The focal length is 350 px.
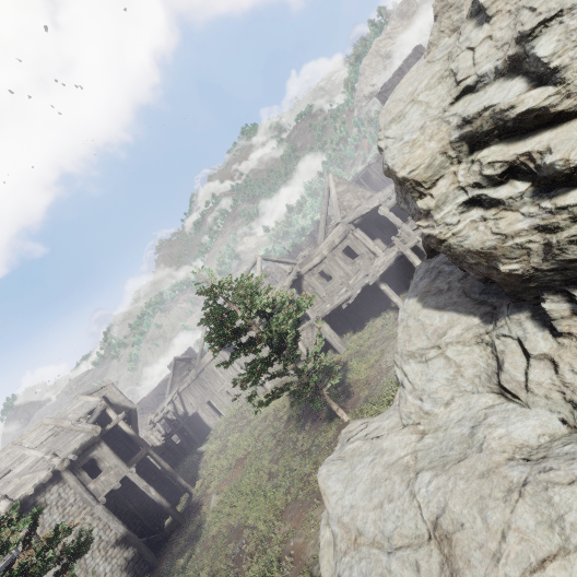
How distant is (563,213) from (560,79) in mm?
1390

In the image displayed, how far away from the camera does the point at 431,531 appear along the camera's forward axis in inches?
193

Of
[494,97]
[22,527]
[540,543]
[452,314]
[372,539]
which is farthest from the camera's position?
[22,527]

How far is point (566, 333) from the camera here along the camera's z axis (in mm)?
4848

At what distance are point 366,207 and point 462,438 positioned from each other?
15.9 meters

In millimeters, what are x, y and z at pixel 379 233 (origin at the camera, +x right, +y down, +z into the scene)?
(5821, -3467, 22627)

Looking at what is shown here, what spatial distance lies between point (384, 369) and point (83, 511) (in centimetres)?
1670

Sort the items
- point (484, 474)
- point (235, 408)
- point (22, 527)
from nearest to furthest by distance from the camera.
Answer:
1. point (484, 474)
2. point (22, 527)
3. point (235, 408)

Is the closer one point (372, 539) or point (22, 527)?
point (372, 539)

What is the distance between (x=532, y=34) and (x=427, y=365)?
17.8 feet

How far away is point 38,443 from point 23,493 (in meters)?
4.59

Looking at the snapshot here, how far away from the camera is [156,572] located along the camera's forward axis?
16.7 meters

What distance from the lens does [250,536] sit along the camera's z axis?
12.0 metres

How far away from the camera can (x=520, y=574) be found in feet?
12.2

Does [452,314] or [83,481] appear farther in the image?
[83,481]

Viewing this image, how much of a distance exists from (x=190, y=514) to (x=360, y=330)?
587 inches

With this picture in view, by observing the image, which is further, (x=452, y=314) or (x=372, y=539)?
(x=452, y=314)

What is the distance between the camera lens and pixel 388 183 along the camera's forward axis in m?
69.3

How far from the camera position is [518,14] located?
13.6ft

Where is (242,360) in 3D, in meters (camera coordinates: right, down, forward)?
(-4.25, 6.59, 31.54)

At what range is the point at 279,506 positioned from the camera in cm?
1188

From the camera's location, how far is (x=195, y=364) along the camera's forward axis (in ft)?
115

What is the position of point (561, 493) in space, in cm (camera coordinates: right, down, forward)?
(297, 224, 376)
